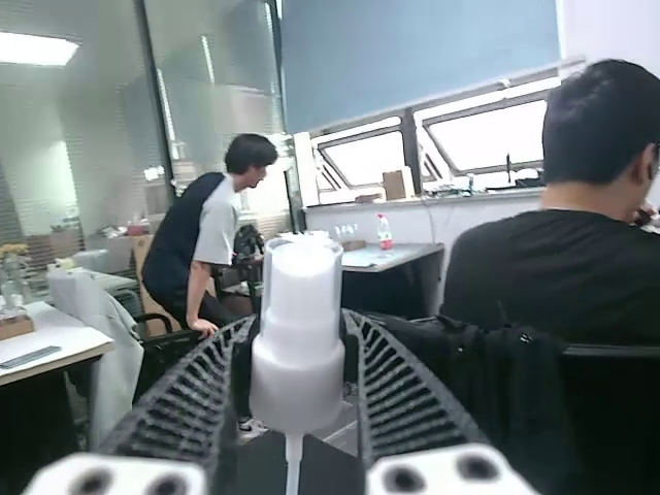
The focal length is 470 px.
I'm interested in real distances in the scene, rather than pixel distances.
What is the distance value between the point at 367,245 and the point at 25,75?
192.5 centimetres

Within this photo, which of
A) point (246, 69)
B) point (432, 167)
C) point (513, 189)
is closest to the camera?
point (513, 189)

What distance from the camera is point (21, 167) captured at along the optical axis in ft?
7.579

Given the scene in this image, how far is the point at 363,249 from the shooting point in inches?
97.34

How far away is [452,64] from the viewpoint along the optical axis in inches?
87.85

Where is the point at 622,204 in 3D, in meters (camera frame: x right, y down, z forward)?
(0.424, -0.053, 0.670)

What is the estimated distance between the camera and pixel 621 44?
167.2cm

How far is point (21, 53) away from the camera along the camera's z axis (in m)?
2.299

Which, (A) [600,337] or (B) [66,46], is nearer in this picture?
(A) [600,337]

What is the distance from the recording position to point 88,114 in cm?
250.7

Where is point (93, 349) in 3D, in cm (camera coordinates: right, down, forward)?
(-62.8, 29.2, 128.2)

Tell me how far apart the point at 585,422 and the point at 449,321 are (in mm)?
198

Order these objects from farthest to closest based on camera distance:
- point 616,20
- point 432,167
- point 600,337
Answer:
point 432,167
point 616,20
point 600,337

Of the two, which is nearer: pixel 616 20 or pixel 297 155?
pixel 616 20

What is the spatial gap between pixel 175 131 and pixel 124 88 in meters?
0.354

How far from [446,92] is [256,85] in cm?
136.8

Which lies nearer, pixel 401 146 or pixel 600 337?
pixel 600 337

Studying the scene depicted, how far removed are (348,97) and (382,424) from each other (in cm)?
281.3

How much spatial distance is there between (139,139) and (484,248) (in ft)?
7.928

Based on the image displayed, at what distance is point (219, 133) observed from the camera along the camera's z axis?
2.974m

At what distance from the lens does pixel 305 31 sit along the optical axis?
290.5 centimetres

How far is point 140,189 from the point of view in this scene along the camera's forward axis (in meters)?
2.682

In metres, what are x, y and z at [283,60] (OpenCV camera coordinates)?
(-0.272, -1.200, 3.108)
